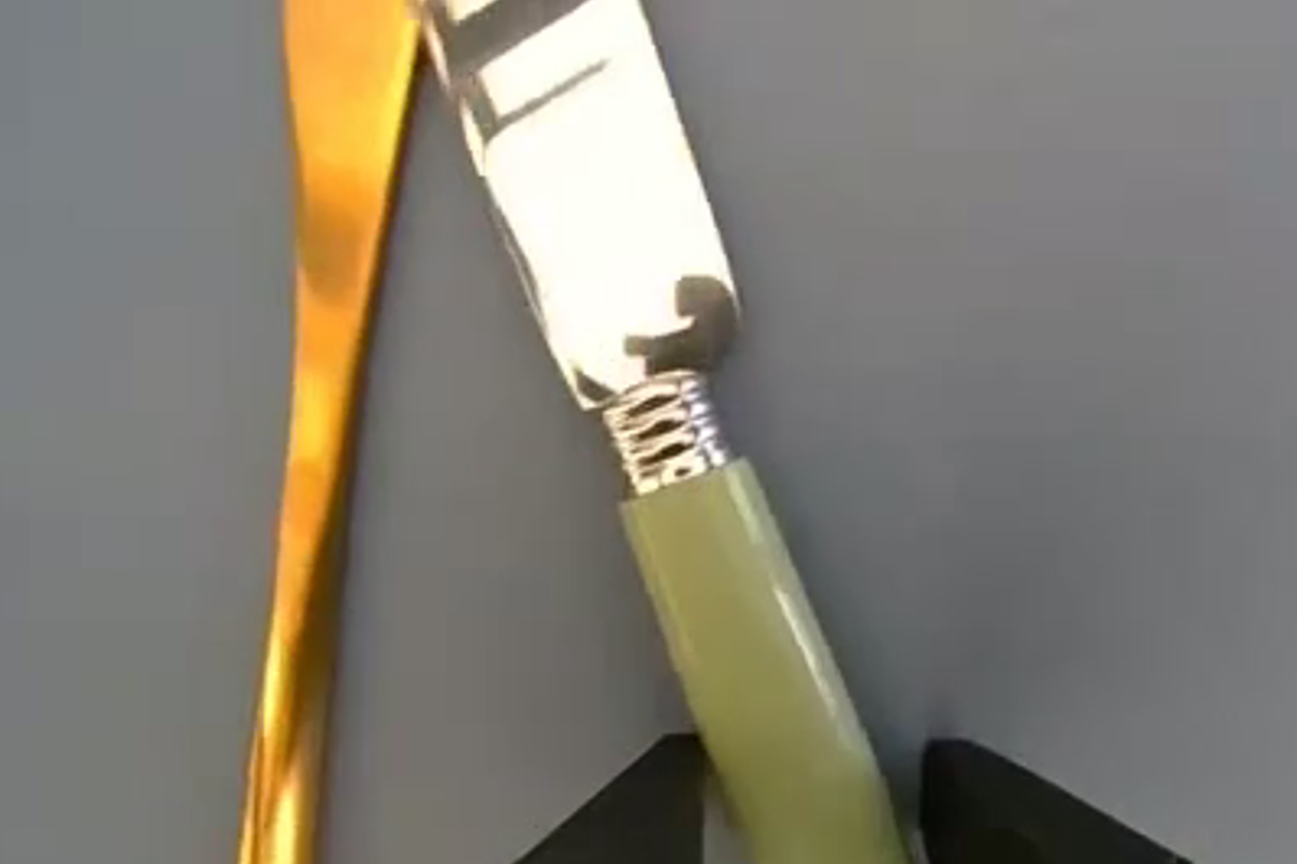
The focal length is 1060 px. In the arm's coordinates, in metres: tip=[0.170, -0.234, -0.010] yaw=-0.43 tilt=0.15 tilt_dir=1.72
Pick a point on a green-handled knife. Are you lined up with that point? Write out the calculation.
Green-handled knife: pixel (545, 57)
Going straight down, the gripper lands at: (814, 775)
Offset right in the picture ~ -0.025 m
Offset up in the picture ~ 0.069 m
Picture right, in the arm's axes = (cos(yaw), sin(yaw)) = (cos(-0.43), sin(-0.43)) = (0.909, -0.417)
Picture up, in the arm's axes = (-sin(yaw), cos(yaw)) = (0.417, 0.909)
Move = offset right * picture right + offset up * picture up = -0.025 * (0.909, -0.417) + 0.069 * (0.417, 0.909) = (0.006, 0.073) m
Goal = tip + move = (0.170, -0.234) + (0.006, 0.073) = (0.176, -0.161) m
Length of the move = sqrt(0.006**2 + 0.073**2) = 0.073 m
Lined up (within 0.02 m)? 0.073 >= 0.02, so no
